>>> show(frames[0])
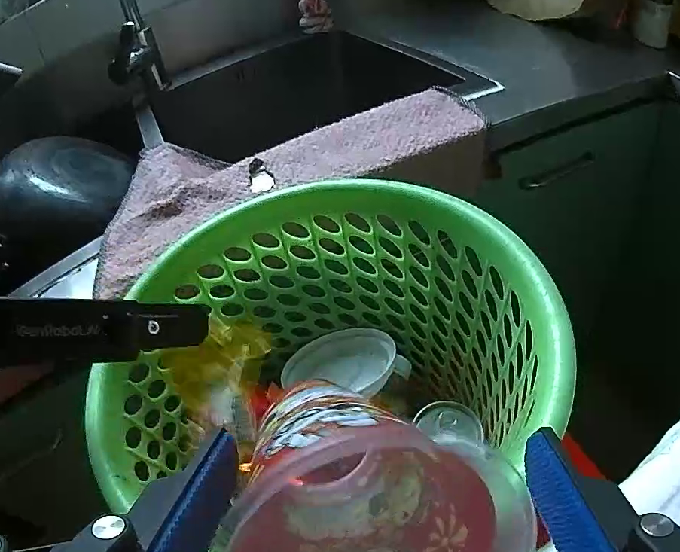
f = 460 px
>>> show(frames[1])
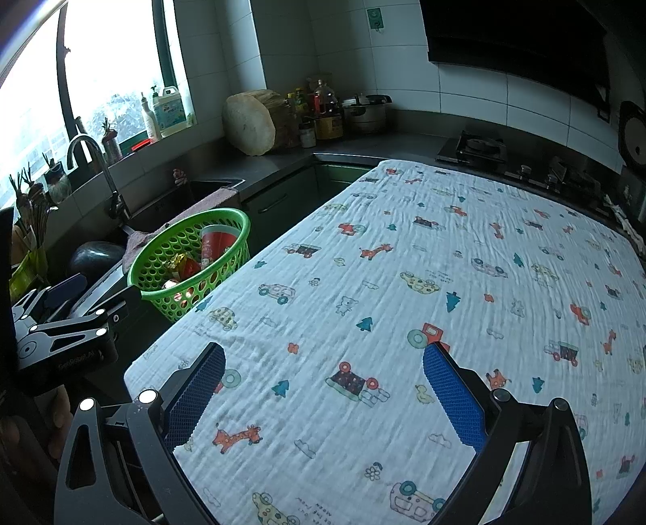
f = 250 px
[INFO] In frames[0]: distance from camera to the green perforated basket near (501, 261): 10 inches
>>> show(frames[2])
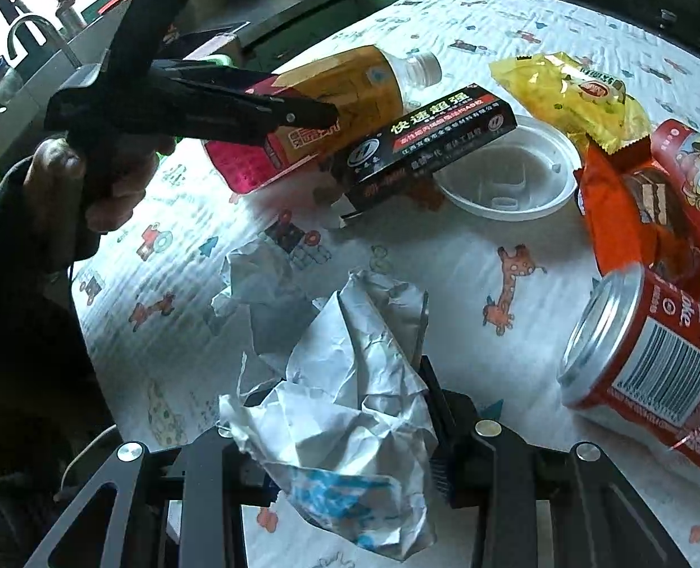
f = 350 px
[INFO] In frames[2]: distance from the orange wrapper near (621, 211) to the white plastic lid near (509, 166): 3 inches
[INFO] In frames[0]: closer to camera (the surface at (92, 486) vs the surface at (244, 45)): the surface at (92, 486)
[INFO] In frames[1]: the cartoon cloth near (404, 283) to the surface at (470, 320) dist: 4 inches
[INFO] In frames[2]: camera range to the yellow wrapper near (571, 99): 6 inches
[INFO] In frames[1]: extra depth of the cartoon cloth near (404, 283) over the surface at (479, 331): 3 inches
